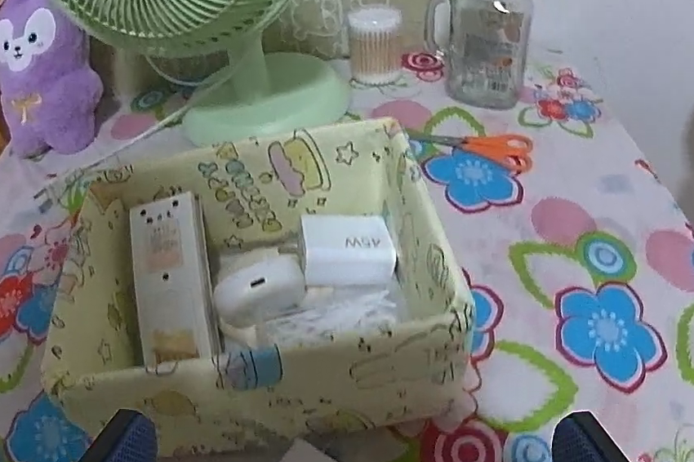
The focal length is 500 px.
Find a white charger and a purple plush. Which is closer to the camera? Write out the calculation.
White charger: at (345, 250), depth ≈ 30.5 cm
Purple plush: at (45, 68), depth ≈ 41.8 cm
Comparison: 30.5 < 41.8
Closer: white charger
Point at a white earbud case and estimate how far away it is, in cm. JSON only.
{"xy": [260, 292], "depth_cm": 27.1}
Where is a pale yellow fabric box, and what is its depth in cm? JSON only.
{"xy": [274, 387], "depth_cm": 21.1}
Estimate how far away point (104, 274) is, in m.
0.270
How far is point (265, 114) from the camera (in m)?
0.452
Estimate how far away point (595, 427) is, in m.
0.099
